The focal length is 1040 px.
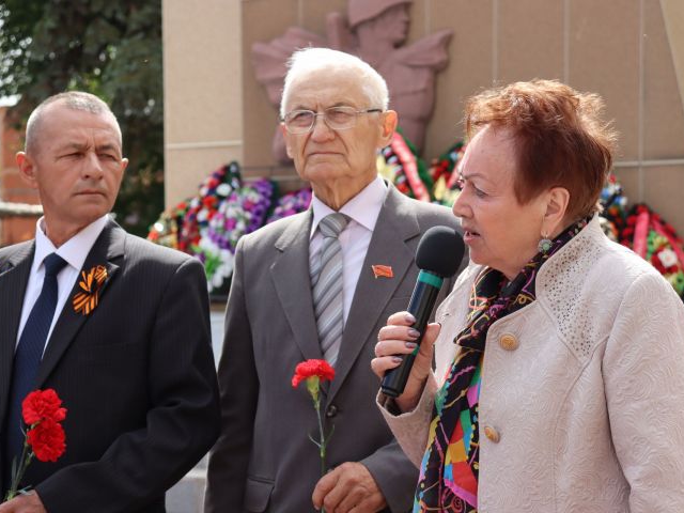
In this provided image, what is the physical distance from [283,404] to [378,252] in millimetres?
544

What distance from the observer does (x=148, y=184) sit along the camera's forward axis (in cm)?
1777

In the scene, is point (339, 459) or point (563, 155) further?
point (339, 459)

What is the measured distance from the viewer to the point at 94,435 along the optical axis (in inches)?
123

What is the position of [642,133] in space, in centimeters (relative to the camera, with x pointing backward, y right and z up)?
(-798, 230, 94)

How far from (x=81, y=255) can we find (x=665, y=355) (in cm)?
195

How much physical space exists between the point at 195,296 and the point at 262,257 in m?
0.26

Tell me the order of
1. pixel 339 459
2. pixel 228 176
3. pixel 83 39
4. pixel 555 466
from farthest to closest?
1. pixel 83 39
2. pixel 228 176
3. pixel 339 459
4. pixel 555 466

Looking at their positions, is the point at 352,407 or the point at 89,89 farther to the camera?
the point at 89,89

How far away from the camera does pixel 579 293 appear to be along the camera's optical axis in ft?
7.23

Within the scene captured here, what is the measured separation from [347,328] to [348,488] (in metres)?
0.48

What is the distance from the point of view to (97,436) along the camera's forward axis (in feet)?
10.2

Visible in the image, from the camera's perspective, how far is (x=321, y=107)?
3.25m

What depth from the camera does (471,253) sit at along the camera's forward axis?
234 cm

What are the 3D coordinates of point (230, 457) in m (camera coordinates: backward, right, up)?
(-3.29, -0.35, -0.63)

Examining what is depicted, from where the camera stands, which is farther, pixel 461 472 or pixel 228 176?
pixel 228 176

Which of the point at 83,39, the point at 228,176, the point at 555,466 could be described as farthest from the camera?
the point at 83,39

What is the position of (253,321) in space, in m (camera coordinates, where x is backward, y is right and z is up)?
(-3.31, -0.28, -0.20)

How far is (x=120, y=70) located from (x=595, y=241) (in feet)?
43.8

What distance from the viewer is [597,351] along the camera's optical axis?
2.13 meters

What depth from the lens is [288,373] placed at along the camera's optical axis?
3151 millimetres

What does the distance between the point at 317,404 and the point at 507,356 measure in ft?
2.29

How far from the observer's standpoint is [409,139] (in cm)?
909
